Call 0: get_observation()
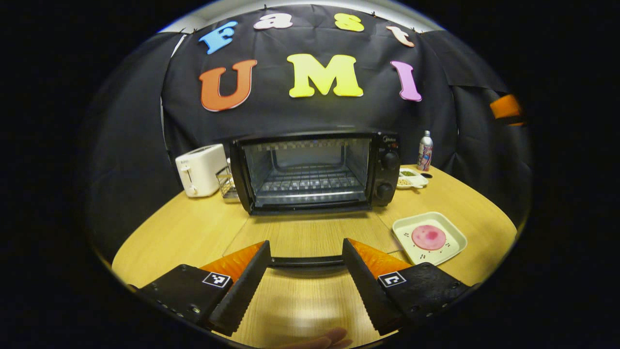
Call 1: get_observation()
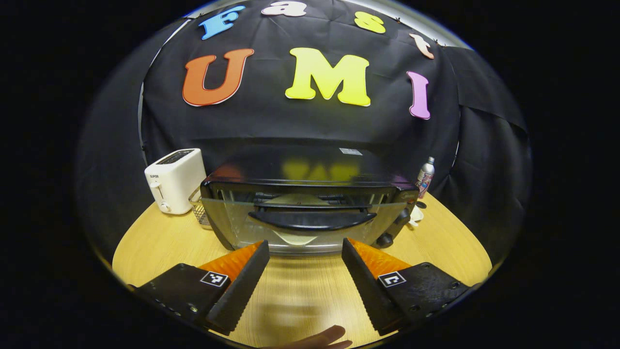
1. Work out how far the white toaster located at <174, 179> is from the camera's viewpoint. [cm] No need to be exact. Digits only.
27
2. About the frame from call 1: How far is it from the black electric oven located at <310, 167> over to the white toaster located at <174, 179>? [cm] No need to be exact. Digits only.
33
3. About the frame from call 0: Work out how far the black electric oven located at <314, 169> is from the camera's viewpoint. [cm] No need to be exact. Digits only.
46
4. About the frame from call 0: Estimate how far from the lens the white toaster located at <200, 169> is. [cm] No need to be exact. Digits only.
38
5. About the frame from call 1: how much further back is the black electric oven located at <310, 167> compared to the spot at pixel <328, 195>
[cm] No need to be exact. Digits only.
5
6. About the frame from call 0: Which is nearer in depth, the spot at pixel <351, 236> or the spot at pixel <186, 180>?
spot at pixel <351, 236>
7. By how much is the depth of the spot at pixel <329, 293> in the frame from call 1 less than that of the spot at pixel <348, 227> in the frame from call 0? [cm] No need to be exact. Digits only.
9
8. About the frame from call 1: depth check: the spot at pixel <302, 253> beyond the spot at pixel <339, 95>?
Nope
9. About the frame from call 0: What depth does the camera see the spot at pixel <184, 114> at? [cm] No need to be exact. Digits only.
51
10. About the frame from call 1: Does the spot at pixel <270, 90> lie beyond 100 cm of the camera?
Nope
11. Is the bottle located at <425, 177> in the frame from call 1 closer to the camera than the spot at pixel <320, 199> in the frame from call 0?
Nope
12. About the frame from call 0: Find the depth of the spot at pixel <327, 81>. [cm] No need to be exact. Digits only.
54
